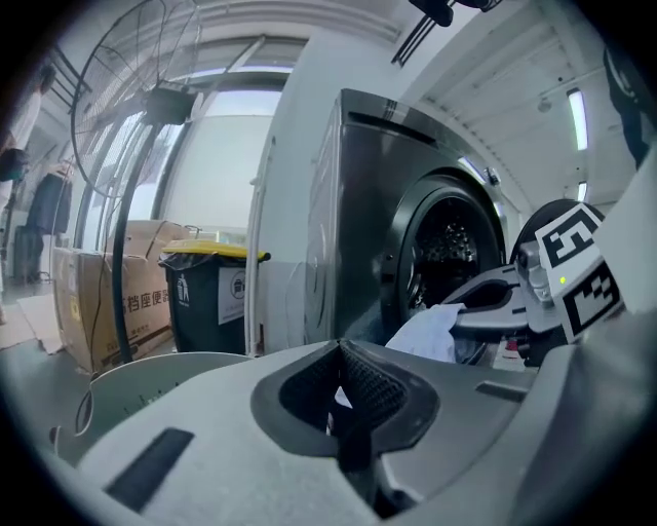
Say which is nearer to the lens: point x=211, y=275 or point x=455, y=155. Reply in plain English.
Closer: point x=455, y=155
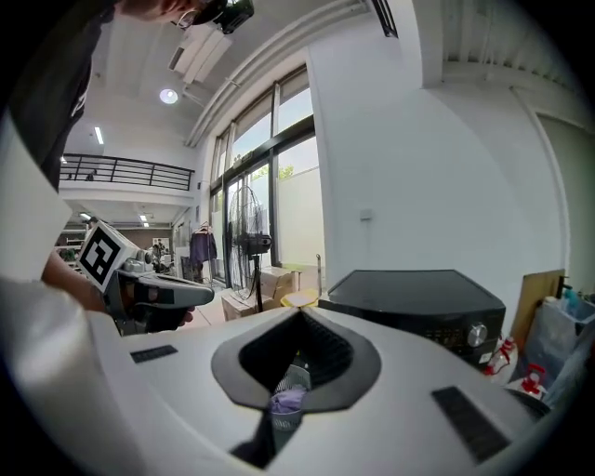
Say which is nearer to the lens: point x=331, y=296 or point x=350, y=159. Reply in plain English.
Closer: point x=331, y=296
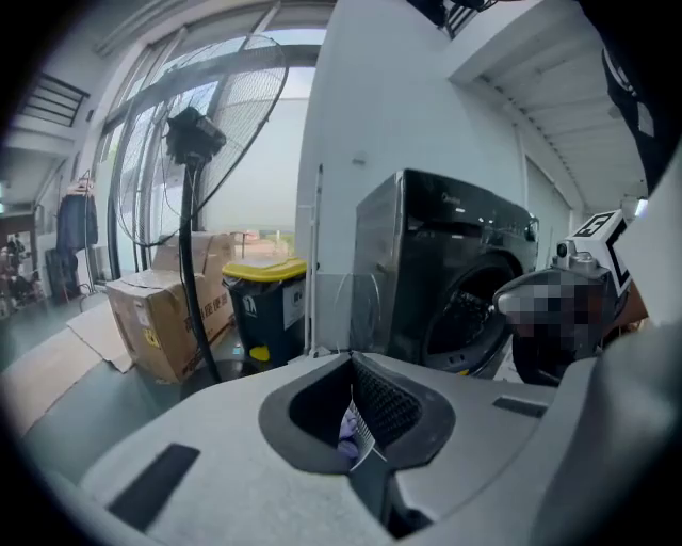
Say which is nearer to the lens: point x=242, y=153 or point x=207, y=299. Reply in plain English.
Closer: point x=207, y=299
